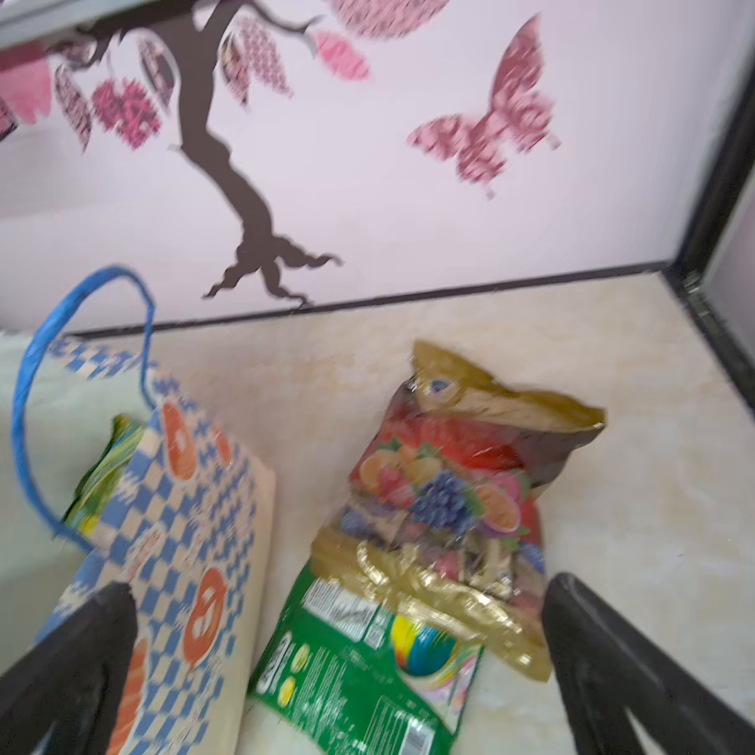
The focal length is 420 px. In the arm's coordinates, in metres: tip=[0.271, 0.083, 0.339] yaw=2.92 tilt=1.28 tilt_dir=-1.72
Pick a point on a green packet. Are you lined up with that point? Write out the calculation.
Green packet: at (359, 672)
Where the gripper would land if it went straight down: below the image
Error right in the image ~ -0.056 m
Error up in the image ~ 0.051 m
Image right, in the arm's axes = (cos(yaw), sin(yaw)) = (cos(2.92), sin(2.92)) = (-0.976, 0.220)
Image up, in the arm's axes = (-sin(yaw), cos(yaw)) = (-0.220, -0.976)
Move = error right * image right + error up * image up = -0.056 * (-0.976, 0.220) + 0.051 * (-0.220, -0.976) = (0.043, -0.062) m
New position = tip + move = (0.271, 0.083) + (0.043, -0.062) = (0.314, 0.021) m
Distance to move = sqrt(0.043**2 + (-0.062)**2) = 0.075 m
Lined up (within 0.02 m)? 0.075 >= 0.02, so no
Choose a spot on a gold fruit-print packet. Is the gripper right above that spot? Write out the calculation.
Gold fruit-print packet: at (457, 483)
Where the gripper would land if it went straight down: below the image
Error right in the image ~ 0.045 m
Error up in the image ~ 0.168 m
Image right, in the arm's axes = (cos(yaw), sin(yaw)) = (cos(2.92), sin(2.92)) = (-0.976, 0.220)
Image up, in the arm's axes = (-sin(yaw), cos(yaw)) = (-0.220, -0.976)
Move = error right * image right + error up * image up = 0.045 * (-0.976, 0.220) + 0.168 * (-0.220, -0.976) = (-0.081, -0.154) m
New position = tip + move = (0.271, 0.083) + (-0.081, -0.154) = (0.190, -0.071) m
Distance to move = sqrt((-0.081)**2 + (-0.154)**2) = 0.174 m
Lined up (within 0.02 m)? 0.174 >= 0.02, so no
